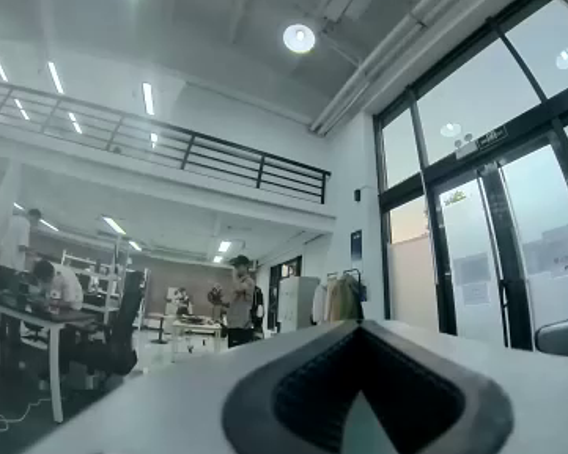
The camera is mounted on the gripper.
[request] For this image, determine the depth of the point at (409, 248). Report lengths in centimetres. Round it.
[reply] About 282 centimetres.
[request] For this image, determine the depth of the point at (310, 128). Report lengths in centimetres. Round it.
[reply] About 488 centimetres.
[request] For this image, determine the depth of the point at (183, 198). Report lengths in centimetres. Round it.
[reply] About 354 centimetres.
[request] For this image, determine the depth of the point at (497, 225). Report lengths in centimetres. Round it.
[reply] About 166 centimetres.
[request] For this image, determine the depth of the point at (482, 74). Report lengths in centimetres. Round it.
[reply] About 184 centimetres.
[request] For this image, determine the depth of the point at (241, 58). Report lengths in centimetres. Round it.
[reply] About 446 centimetres.
